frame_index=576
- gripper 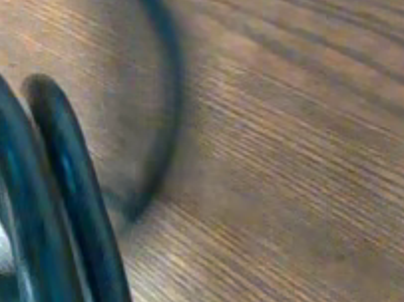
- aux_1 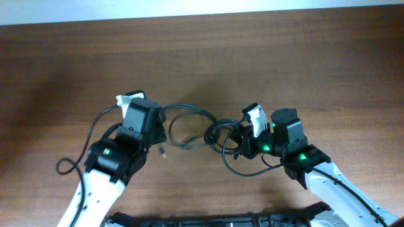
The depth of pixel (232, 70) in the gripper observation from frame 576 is 9.7 inches.
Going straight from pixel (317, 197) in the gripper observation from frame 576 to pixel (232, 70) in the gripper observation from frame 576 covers 2.4 inches.
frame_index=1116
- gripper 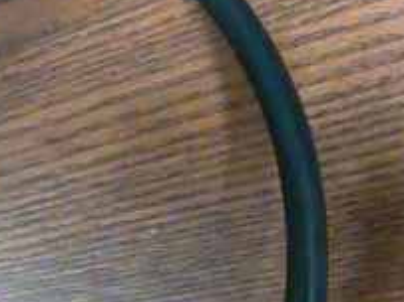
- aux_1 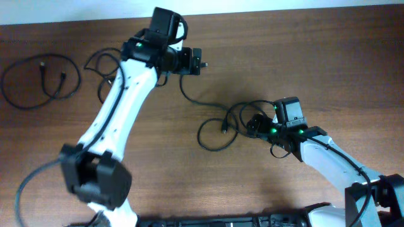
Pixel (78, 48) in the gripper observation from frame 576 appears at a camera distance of 11.1 inches.
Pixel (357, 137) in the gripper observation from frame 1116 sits 4.0 inches from the camera.
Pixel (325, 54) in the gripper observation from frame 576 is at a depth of 9.2 inches.
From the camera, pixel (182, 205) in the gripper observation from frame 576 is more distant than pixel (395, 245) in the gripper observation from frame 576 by 1.3 inches.
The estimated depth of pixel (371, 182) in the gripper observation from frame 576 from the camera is 8.2 inches.
